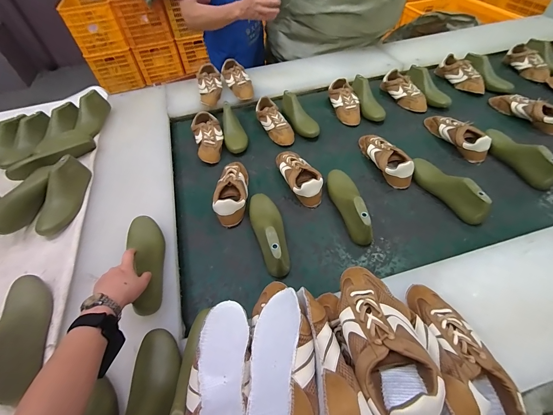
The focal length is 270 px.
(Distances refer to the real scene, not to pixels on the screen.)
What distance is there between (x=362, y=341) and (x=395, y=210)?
461mm

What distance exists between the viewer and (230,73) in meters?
1.105

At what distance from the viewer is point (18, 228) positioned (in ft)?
2.283

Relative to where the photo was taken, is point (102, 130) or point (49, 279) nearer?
point (49, 279)

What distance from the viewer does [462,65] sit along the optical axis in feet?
3.627

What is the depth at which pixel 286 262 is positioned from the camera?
64.1 centimetres

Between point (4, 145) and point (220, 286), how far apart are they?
88.5 centimetres

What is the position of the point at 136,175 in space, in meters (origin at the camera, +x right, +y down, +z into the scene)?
(-0.423, -0.098, 0.822)

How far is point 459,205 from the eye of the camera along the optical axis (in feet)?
2.288

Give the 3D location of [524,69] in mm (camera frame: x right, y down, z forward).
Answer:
(1031, -572, 1128)

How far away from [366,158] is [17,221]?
98.5 cm

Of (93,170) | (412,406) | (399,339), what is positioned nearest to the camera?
(412,406)

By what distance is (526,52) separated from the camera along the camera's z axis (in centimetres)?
114.3

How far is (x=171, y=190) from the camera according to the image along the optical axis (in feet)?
2.674

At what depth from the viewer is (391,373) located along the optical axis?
0.367m

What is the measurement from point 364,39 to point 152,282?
4.526ft

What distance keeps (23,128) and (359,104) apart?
1158 millimetres

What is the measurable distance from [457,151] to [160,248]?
3.053 ft

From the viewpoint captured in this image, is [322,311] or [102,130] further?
[102,130]

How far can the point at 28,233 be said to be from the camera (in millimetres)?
704

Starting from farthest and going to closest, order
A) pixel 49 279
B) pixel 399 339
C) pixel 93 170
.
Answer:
pixel 93 170 → pixel 49 279 → pixel 399 339

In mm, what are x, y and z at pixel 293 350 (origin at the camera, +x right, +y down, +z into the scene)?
(25, 204, 386)

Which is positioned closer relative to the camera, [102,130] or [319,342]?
[319,342]
